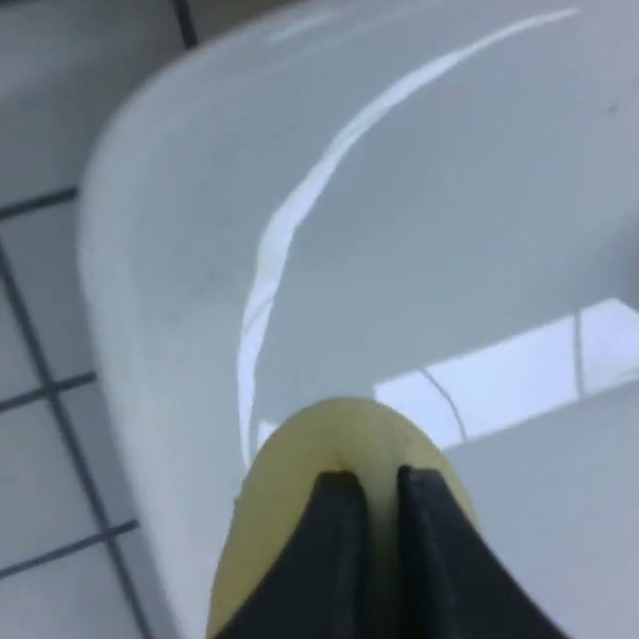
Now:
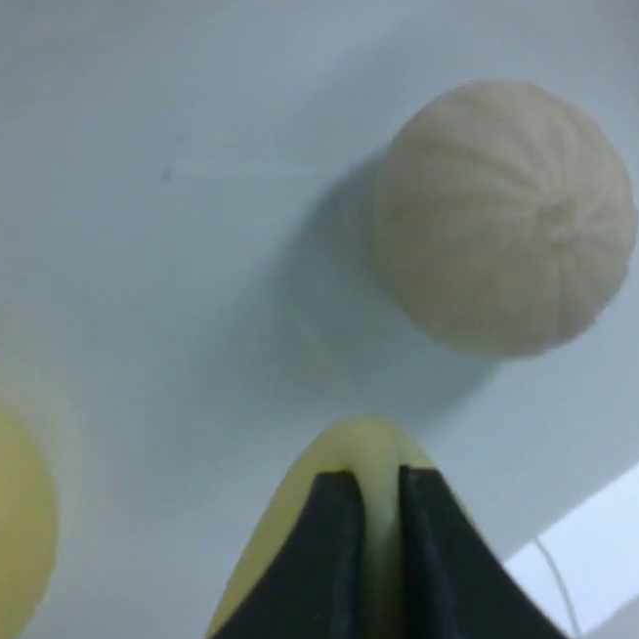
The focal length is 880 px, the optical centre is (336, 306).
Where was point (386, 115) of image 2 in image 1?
out of view
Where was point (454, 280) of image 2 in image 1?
out of view
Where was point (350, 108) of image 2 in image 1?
out of view
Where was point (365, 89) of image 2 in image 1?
out of view
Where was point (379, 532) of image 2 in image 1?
on the gripper
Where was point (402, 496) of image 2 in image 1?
on the gripper
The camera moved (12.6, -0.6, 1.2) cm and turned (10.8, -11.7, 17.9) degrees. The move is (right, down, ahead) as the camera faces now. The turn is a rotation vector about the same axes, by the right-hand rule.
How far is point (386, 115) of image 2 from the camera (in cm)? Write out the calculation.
Same point in image 1: out of view, so can't triangulate
Depth ≈ 19.1 cm
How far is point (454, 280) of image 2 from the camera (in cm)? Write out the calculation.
Same point in image 1: out of view, so can't triangulate
Depth ≈ 15.6 cm
